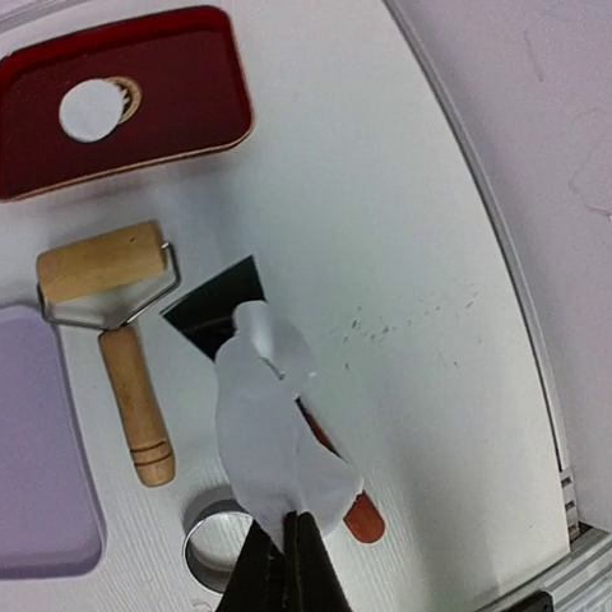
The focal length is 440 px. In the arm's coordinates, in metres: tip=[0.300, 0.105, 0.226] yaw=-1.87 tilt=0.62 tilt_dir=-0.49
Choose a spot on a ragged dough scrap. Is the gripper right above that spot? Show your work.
Ragged dough scrap: at (269, 434)
Spot straight below the gripper: (301, 526)
Gap right in the image ≈ -0.006 m
Gap up in the image ≈ 0.021 m
Image right, in the arm's axes = (cos(yaw), sin(yaw)) = (cos(-1.87), sin(-1.87)) = (-0.295, -0.956)
Image up, in the arm's axes = (-sin(yaw), cos(yaw)) = (0.956, -0.295)
Move = gap right × image right + gap up × image up = -0.006 × (-0.295, -0.956) + 0.021 × (0.956, -0.295) = (0.022, 0.000) m
Goal = tip + move = (0.300, 0.105) + (0.022, 0.000) = (0.322, 0.105) m
Length of the move = √(0.022² + 0.000²) = 0.022 m
Lined up (within 0.02 m)? 0.022 ≥ 0.02, so no
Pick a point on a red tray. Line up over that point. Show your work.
Red tray: at (186, 89)
Spot straight below the gripper: (301, 526)
Gap right in the image ≈ -0.063 m
Gap up in the image ≈ 0.280 m
Image right, in the arm's axes = (cos(yaw), sin(yaw)) = (cos(-1.87), sin(-1.87)) = (-0.295, -0.956)
Image up, in the arm's axes = (-sin(yaw), cos(yaw)) = (0.956, -0.295)
Move = gap right × image right + gap up × image up = -0.063 × (-0.295, -0.956) + 0.280 × (0.956, -0.295) = (0.286, -0.022) m
Goal = tip + move = (0.300, 0.105) + (0.286, -0.022) = (0.586, 0.083) m
Length of the move = √(0.286² + (-0.022)²) = 0.287 m
Lined up before the move (within 0.02 m)? 0.287 ≥ 0.02, so no
